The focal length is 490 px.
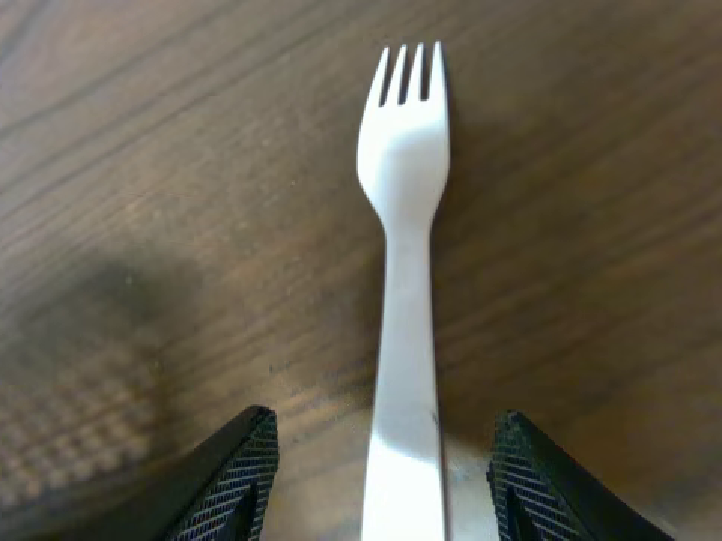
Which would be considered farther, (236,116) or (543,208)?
(236,116)

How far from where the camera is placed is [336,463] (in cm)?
13.7

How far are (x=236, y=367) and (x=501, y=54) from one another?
4.71 inches

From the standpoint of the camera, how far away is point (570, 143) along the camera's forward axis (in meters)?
0.12

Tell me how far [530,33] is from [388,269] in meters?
0.08

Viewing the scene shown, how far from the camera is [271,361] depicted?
0.15 meters

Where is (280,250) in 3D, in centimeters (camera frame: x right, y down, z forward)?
(-2.4, -0.6, 15.1)

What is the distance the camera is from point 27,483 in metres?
0.18

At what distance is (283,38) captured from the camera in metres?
0.16

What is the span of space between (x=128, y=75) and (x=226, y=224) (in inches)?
2.95

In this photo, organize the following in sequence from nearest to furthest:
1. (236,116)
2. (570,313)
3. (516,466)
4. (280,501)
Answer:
(516,466)
(570,313)
(280,501)
(236,116)

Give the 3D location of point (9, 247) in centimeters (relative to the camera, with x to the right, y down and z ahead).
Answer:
(-13.6, -0.9, 19.4)

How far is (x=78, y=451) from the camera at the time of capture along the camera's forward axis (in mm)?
170

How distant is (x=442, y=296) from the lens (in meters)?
0.13

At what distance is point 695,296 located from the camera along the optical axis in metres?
0.11

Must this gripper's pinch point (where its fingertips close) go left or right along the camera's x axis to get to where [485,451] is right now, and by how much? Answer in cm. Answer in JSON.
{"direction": "right", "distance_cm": 2.8}

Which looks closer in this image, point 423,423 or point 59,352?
point 423,423

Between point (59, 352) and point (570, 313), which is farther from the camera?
point (59, 352)

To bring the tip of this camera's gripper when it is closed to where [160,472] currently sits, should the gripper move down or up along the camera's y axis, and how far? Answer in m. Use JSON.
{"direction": "down", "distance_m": 0.030}

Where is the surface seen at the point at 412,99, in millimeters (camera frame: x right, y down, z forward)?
(15, -49, 138)

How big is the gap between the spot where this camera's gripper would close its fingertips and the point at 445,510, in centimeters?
4.4

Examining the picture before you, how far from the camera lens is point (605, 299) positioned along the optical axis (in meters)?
0.12

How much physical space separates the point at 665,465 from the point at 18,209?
0.23 meters

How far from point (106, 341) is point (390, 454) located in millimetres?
107

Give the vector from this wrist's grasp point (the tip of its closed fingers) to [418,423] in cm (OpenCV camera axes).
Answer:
(1.1, 0.5, 3.2)

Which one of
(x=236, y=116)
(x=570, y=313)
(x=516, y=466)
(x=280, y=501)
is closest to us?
(x=516, y=466)

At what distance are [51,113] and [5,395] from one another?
10.9cm
